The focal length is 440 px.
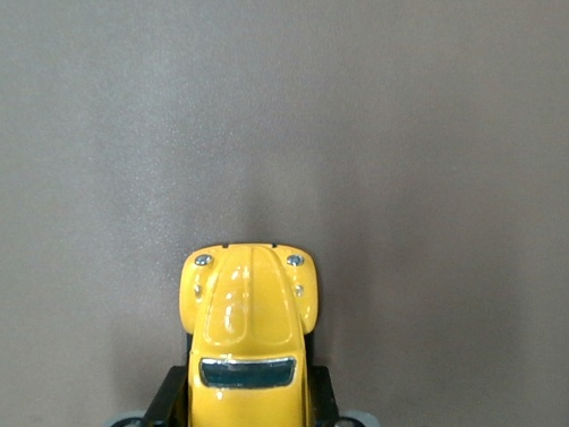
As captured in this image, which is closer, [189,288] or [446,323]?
[189,288]

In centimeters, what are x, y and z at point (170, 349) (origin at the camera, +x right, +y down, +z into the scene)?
(-4.2, 5.0, 15.9)

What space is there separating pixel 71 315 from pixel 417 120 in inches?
5.71

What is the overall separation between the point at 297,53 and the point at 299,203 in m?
0.054

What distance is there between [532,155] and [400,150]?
49mm

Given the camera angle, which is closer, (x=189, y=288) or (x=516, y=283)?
(x=189, y=288)

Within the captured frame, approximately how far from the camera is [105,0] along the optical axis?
157 millimetres

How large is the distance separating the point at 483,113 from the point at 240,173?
92 millimetres

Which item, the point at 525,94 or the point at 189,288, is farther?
the point at 525,94

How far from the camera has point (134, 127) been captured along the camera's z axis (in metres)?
0.158

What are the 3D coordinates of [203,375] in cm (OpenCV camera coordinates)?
(-2.4, 4.8, 12.9)

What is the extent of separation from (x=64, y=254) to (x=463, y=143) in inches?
5.95

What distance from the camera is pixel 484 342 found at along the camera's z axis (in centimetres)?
16.3

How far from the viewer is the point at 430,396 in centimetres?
16.3

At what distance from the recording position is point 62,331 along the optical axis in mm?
157

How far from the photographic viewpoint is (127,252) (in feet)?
0.518

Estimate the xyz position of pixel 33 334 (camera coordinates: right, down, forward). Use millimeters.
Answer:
(-92, 44, 157)

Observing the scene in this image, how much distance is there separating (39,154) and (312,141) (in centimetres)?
9.9

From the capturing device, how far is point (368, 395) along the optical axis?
162 millimetres

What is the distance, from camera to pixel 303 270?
0.143 m

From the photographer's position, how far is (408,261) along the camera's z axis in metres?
0.162
